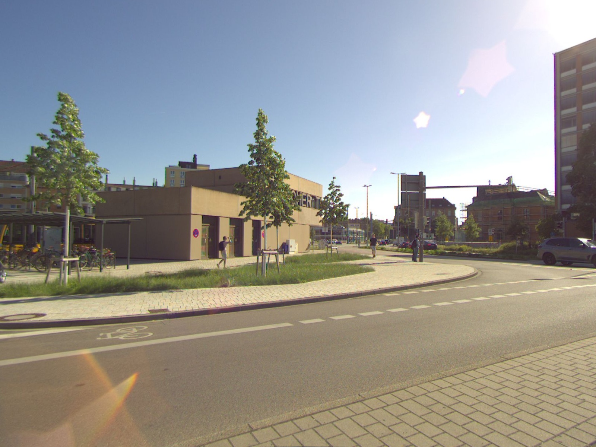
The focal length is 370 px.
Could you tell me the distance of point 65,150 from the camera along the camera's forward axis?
38.8ft

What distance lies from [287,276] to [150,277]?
16.3 feet

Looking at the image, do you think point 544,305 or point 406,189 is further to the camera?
point 406,189

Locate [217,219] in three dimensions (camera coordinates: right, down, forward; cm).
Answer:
(-565, -26, 2593)

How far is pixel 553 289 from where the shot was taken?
9957 mm

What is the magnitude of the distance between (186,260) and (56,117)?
11357mm

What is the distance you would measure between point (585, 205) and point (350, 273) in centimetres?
4054

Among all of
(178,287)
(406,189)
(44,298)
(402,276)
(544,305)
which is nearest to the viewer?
(544,305)

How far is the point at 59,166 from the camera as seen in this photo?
35.9 ft

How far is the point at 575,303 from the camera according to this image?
25.7 feet

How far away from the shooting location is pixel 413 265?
19086 millimetres

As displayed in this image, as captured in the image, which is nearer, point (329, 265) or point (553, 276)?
point (553, 276)

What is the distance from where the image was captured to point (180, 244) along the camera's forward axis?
23627mm

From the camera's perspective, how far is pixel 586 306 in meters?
7.41

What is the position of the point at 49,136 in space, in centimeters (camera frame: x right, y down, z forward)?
(-746, -251, 1123)

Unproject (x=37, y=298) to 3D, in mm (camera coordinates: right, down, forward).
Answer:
(-6249, 1734, 8960)

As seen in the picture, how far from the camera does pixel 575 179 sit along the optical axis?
46.0m

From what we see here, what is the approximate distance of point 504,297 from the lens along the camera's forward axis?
852 centimetres

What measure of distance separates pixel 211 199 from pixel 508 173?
22.6 m

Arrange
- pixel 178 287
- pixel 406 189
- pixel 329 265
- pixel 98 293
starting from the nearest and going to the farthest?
pixel 98 293
pixel 178 287
pixel 329 265
pixel 406 189

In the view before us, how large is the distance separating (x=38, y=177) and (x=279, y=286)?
290 inches

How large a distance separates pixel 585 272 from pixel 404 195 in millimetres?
12636

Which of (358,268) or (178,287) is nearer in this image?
(178,287)
